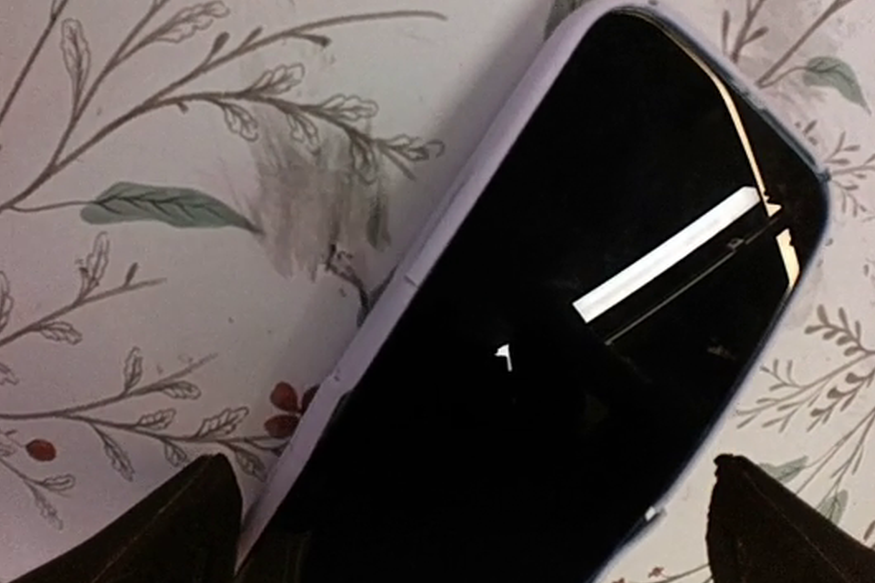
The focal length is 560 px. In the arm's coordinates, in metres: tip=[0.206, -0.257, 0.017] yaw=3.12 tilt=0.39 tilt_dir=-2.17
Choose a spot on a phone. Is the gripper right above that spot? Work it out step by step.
Phone: pixel (539, 374)
Spot straight below the gripper: (463, 470)
Gap right in the image ≈ 0.015 m
Gap up in the image ≈ 0.020 m
Image right, in the arm's axes = (cos(yaw), sin(yaw)) = (cos(3.12), sin(3.12)) = (-1.000, 0.022)
Image up, in the arm's axes = (-sin(yaw), cos(yaw)) = (-0.022, -1.000)
Move = gap right * image right + gap up * image up = 0.015 * (-1.000, 0.022) + 0.020 * (-0.022, -1.000) = (-0.015, -0.020) m
Goal = tip + move = (0.206, -0.257) + (-0.015, -0.020) = (0.191, -0.277) m
Distance to move = sqrt((-0.015)^2 + (-0.020)^2) = 0.025 m
Lined up (within 0.02 m)? 0.025 >= 0.02, so no
